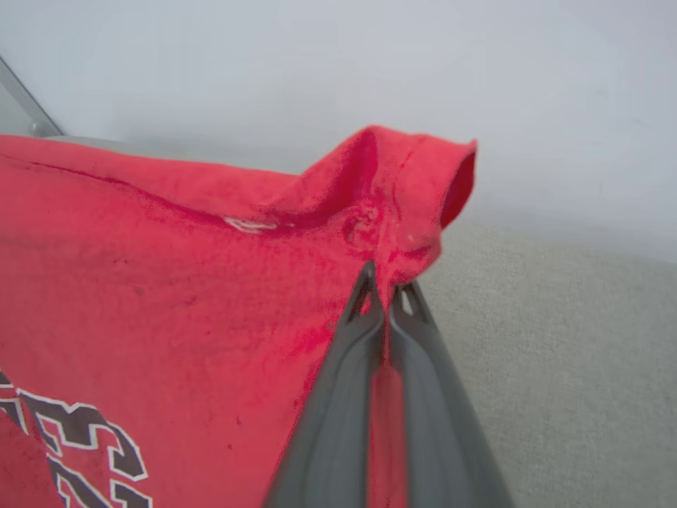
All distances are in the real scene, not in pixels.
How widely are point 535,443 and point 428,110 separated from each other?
1.364ft

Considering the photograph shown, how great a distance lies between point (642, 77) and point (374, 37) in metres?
0.32

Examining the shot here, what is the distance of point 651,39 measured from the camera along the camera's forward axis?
1.010 ft

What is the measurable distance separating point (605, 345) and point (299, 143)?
53.1 centimetres

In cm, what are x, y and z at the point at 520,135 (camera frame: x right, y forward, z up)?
(24.8, 44.1, 16.2)

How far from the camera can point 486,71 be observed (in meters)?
0.40

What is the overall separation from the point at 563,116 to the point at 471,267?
0.25 metres

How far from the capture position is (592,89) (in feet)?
1.20

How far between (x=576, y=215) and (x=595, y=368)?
32.4 centimetres

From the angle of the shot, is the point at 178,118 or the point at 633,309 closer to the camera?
the point at 633,309

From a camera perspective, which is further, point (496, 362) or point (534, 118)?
point (534, 118)

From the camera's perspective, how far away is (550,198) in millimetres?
490

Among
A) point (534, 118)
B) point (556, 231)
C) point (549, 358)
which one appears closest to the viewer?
point (549, 358)

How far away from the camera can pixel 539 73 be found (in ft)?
1.24

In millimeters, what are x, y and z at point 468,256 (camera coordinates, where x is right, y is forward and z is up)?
(135, 346, -2)

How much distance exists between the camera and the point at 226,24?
50.4 centimetres

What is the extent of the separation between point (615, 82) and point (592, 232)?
0.24 m

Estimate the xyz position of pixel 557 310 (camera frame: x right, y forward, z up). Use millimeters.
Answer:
(200, 293, -52)

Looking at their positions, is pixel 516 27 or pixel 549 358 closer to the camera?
pixel 549 358

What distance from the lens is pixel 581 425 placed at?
0.761 feet

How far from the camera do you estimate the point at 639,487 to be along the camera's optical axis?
8.02 inches

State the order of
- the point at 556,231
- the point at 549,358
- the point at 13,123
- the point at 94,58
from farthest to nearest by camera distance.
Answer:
1. the point at 13,123
2. the point at 94,58
3. the point at 556,231
4. the point at 549,358

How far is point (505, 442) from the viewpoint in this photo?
9.15 inches
